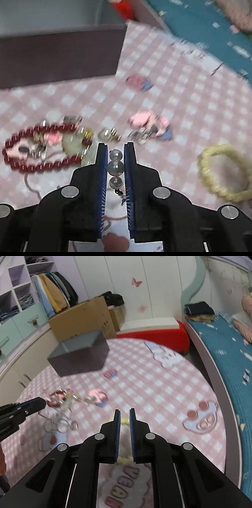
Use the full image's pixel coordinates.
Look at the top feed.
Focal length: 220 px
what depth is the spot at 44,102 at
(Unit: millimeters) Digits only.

216

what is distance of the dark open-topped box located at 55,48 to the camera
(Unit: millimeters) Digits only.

196

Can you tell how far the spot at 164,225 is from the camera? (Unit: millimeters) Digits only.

73

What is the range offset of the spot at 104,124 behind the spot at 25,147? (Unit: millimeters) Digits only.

41

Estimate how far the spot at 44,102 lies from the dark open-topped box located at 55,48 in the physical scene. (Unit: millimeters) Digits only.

57

